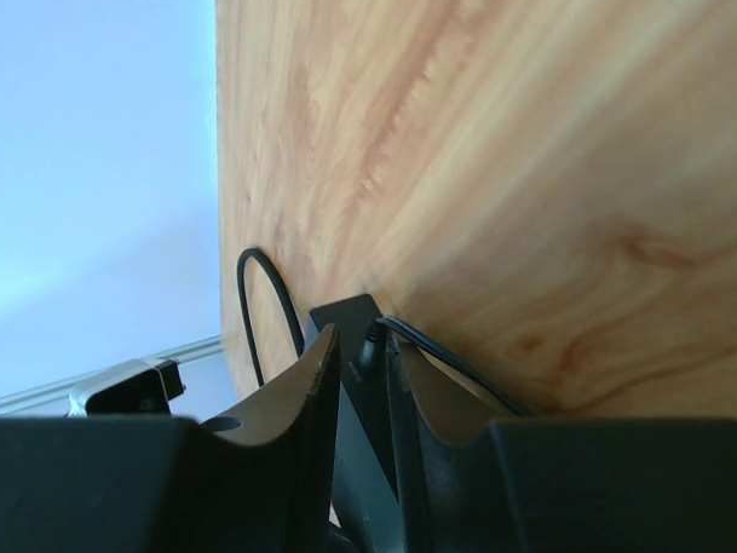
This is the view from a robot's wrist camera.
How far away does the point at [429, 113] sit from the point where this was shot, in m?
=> 0.117 m
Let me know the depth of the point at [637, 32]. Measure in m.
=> 0.066 m
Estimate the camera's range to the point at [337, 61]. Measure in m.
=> 0.157 m
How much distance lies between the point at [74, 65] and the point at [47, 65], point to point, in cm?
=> 1.5 cm
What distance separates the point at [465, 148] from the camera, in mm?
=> 108 mm
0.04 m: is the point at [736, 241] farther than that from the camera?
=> yep
